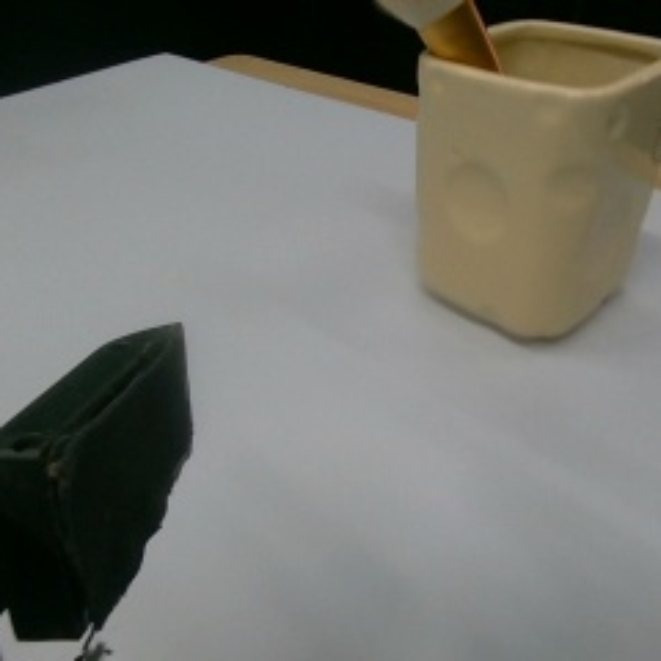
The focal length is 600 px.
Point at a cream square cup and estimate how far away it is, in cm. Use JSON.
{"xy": [541, 133], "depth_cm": 20.1}
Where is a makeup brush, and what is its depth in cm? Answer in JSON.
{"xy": [453, 31], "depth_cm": 21.9}
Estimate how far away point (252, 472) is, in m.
0.214
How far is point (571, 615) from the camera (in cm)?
17.1
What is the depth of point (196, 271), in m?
0.316
